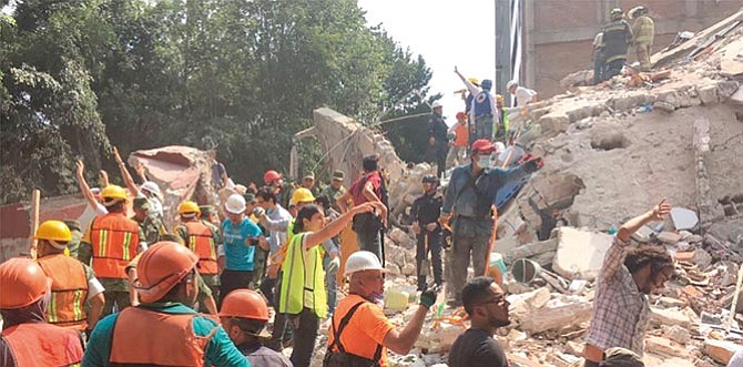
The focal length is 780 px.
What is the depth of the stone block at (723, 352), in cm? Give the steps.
Edge pixels: (704, 343), (742, 348)
True size ≈ 34.6 cm
Size in the image = √((742 − 704)² + (348 − 343)²) = 38 px
Distance from the camera = focal length × true size / size in the image = 780 × 34.6 / 38 = 710.2 cm
